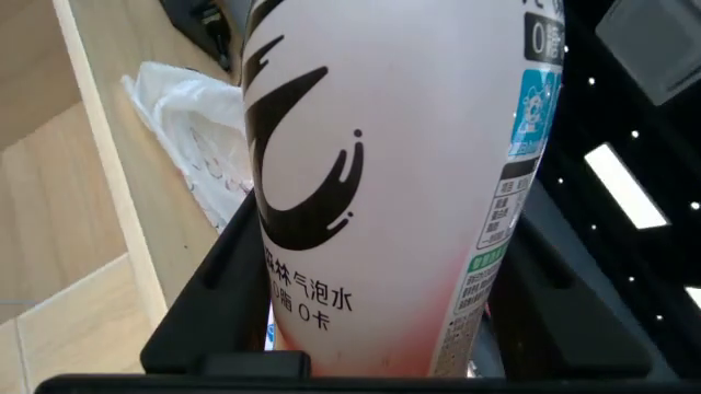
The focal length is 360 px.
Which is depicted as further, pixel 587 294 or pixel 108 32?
pixel 108 32

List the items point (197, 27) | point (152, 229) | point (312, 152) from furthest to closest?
point (197, 27)
point (152, 229)
point (312, 152)

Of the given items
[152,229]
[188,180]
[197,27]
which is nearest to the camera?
[152,229]

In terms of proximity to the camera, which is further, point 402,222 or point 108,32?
point 108,32

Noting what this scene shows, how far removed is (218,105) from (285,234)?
53.8cm

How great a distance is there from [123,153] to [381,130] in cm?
36.2

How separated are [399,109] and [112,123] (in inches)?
15.20

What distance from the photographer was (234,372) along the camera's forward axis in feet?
0.200

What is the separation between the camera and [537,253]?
0.295 feet

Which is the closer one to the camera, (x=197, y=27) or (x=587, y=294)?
(x=587, y=294)

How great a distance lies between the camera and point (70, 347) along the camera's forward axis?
313 millimetres

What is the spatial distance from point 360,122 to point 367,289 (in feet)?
0.111

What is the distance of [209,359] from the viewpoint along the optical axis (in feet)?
0.208

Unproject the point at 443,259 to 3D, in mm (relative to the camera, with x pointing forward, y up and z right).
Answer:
(70, -12, 18)

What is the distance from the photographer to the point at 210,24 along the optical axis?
892mm

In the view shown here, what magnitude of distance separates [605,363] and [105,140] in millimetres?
401

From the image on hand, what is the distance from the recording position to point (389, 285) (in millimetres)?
72

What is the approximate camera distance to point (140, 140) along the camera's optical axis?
0.387m

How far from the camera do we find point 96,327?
1.017ft

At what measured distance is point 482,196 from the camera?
0.066 m

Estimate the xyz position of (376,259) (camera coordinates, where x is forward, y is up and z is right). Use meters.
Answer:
(0.070, -0.012, 0.005)

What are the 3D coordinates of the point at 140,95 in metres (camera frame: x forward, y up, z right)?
(0.399, 0.114, -0.232)

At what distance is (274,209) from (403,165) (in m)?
0.030
